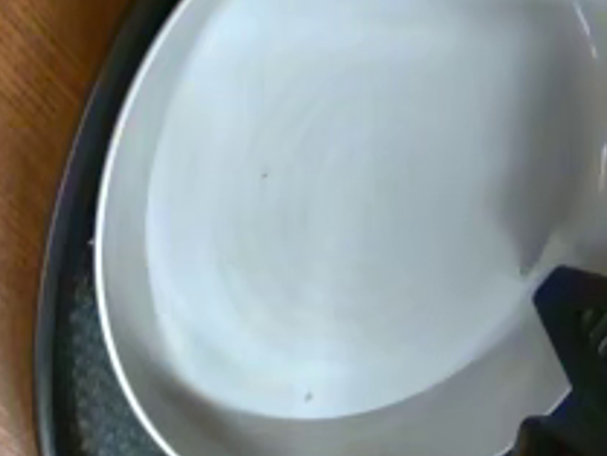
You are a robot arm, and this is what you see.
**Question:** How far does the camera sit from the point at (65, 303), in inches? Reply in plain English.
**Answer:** About 9.0 inches from the camera.

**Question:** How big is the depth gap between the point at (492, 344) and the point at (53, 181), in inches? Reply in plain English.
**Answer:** Just about 3.8 inches.

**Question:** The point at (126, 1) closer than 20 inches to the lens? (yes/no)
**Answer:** Yes

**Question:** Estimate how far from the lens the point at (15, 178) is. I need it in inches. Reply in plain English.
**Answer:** It's about 9.2 inches away.

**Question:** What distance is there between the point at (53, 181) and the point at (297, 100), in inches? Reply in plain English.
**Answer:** It's about 2.8 inches.

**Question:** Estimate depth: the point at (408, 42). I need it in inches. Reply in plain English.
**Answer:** 11.1 inches or so.

